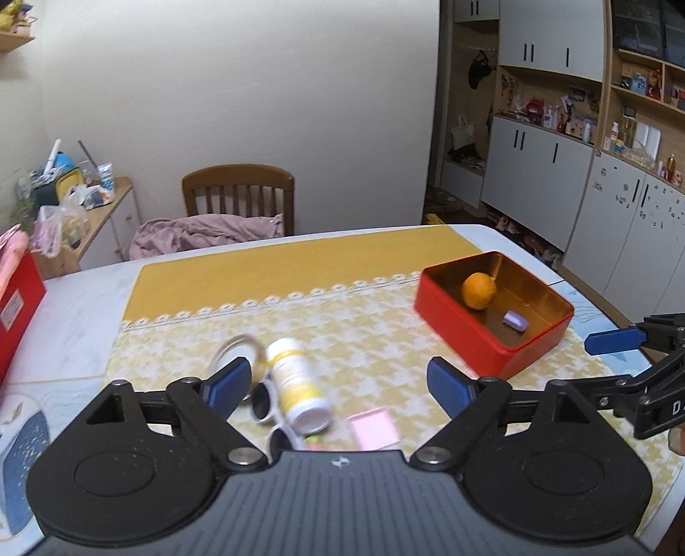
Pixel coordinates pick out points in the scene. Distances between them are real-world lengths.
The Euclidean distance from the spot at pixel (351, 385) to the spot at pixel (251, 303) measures 20.2 cm.
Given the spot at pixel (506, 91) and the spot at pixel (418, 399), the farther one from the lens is the spot at pixel (506, 91).
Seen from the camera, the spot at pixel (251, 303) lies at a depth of 46.5 cm.
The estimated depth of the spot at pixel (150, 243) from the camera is 84.6 cm.
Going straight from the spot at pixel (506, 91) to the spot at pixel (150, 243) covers 274.7 cm.
